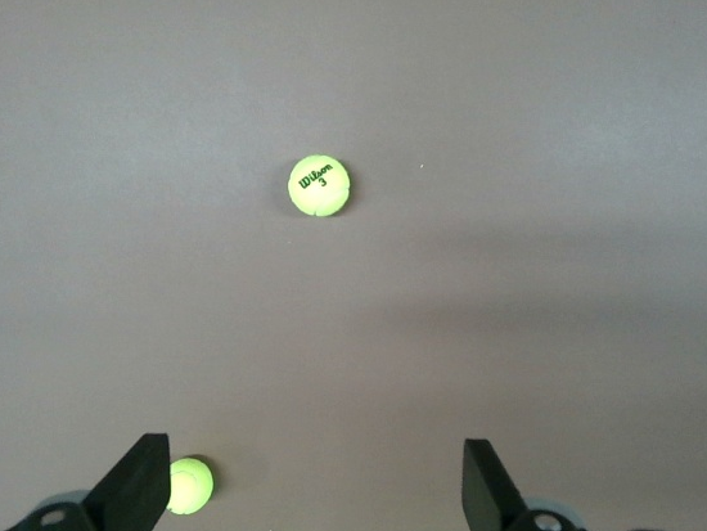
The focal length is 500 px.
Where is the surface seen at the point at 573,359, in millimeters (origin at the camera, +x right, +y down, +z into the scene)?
(281, 120, 633)

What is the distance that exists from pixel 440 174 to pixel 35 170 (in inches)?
19.37

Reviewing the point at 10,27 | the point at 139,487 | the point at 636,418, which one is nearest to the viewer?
the point at 139,487

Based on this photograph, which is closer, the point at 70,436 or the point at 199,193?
the point at 199,193

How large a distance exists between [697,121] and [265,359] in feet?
1.947

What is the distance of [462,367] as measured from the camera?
63.7cm

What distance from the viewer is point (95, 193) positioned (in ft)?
1.988

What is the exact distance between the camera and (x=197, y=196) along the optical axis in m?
0.605

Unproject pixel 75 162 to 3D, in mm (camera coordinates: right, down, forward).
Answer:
(-338, -125, 600)

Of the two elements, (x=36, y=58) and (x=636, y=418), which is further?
(x=636, y=418)

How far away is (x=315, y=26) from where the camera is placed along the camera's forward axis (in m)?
0.573

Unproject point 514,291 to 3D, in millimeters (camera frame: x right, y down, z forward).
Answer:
(200, 32, 620)

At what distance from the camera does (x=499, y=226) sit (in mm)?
608

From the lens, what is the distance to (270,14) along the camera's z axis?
572 millimetres

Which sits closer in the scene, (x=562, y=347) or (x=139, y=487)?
(x=139, y=487)

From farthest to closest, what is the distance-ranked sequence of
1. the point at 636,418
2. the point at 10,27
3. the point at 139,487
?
the point at 636,418
the point at 10,27
the point at 139,487

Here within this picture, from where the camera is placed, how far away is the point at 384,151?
1.952 feet

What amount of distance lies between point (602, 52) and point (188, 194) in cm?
51.2

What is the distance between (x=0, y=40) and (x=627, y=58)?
0.727m

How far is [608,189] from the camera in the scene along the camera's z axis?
60.0 centimetres

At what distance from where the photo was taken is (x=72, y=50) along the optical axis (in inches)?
22.83

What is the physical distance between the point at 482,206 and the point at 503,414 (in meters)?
0.272

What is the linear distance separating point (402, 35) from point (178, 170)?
30.7cm
